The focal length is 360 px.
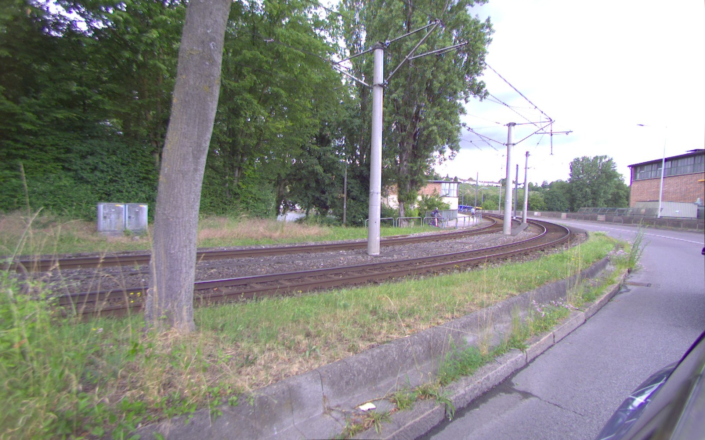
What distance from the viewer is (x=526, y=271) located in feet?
23.5

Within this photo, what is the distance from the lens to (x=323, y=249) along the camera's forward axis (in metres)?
12.3

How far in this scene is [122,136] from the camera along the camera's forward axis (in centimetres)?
1517

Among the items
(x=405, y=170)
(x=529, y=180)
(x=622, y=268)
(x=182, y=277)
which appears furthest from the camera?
(x=529, y=180)

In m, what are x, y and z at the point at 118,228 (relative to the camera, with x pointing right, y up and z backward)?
(-8.28, -0.43, -13.17)

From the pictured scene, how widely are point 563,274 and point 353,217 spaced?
2271 centimetres

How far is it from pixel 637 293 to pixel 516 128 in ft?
53.4

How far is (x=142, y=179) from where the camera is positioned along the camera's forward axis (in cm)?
1555

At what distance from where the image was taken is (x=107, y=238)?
1223 cm

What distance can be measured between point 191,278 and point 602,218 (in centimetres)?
5497

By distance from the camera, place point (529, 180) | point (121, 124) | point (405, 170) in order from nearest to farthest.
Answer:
point (121, 124)
point (405, 170)
point (529, 180)

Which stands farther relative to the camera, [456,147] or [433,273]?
[456,147]

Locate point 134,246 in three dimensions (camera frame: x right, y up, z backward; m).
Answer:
(-6.81, -0.96, -11.67)

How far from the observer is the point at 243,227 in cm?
1487

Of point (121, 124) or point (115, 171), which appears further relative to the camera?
point (121, 124)

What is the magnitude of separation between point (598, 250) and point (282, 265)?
966 cm

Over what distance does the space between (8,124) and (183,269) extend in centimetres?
975

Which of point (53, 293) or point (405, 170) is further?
point (405, 170)

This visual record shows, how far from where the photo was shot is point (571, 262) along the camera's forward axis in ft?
28.3

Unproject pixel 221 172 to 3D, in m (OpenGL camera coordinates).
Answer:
(-6.25, 2.10, -18.12)

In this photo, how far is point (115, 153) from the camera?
14.7 meters

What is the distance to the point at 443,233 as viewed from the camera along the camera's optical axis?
2170 cm

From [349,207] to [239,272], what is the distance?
71.7 ft
